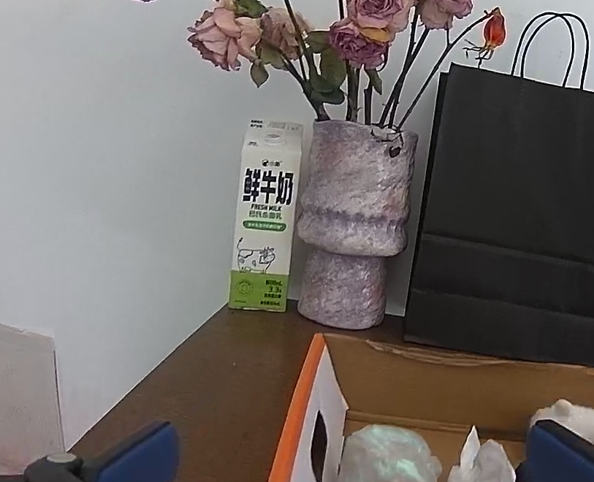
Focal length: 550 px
Of the two, pixel (24, 43) and pixel (585, 457), the one nearest the camera is pixel (585, 457).
The camera's distance to pixel (283, 272) comes out to 0.673 metres.
The distance from pixel (283, 272) to pixel (585, 457) is 0.581 metres.
Along the camera's viewing axis, pixel (160, 33) is 0.752 metres out.
The camera is separated from pixel (224, 281) by 0.791 metres.
From where the picture was taken, pixel (168, 265) is about 0.806 metres away.
The range from the camera to pixel (410, 52) is 0.548 metres.
